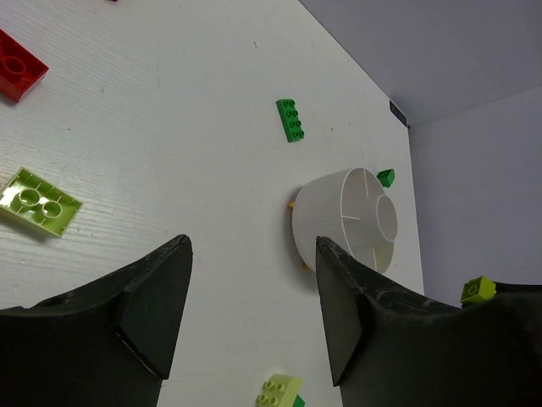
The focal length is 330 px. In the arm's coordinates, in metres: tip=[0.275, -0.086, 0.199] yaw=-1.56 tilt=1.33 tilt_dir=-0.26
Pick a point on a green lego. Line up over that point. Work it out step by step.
Green lego: at (30, 201)
Going straight down, the gripper lands at: (89, 276)
Error right in the picture ≈ -0.055 m
Error up in the picture ≈ 0.047 m
Picture right, in the arm's axes = (cos(yaw), sin(yaw)) = (cos(-1.56), sin(-1.56)) = (0.011, -1.000)
Picture up, in the arm's axes = (-sin(yaw), cos(yaw)) = (1.000, 0.011)
Move = error right × picture right + error up × picture up = -0.055 × (0.011, -1.000) + 0.047 × (1.000, 0.011) = (0.046, 0.056) m
Goal = tip + move = (0.275, -0.086) + (0.046, 0.056) = (0.321, -0.030) m
Length of the move = √(0.046² + 0.056²) = 0.072 m
Lined up before moving (within 0.02 m)? 0.072 ≥ 0.02, so no
